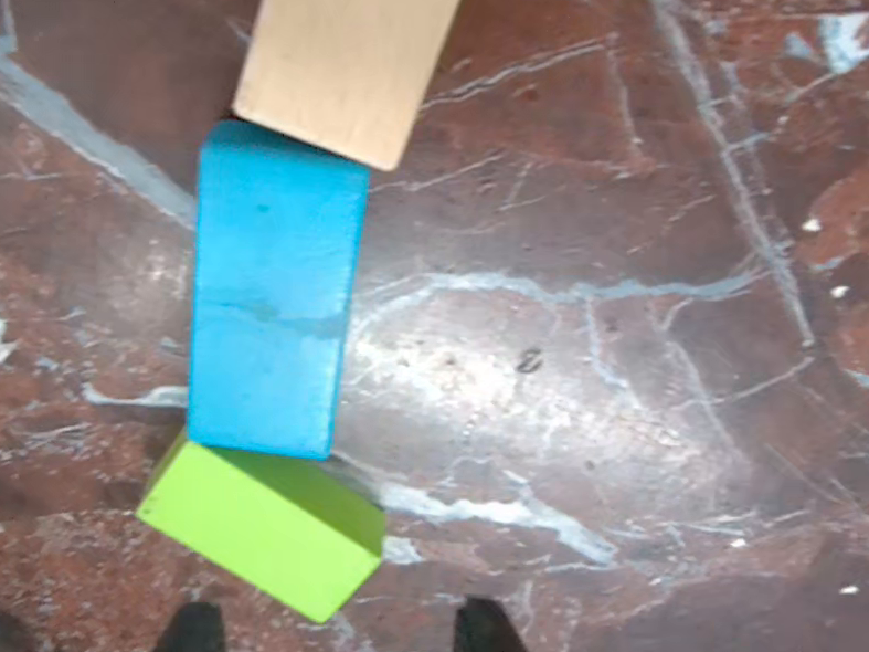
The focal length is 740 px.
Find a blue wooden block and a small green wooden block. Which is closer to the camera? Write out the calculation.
Blue wooden block: pixel (275, 290), depth ~ 13.5 cm
Small green wooden block: pixel (260, 528), depth ~ 16.0 cm
Comparison: 13.5 < 16.0
Closer to the camera: blue wooden block
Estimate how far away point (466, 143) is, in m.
0.139
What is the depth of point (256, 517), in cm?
15.9
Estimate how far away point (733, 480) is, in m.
0.165
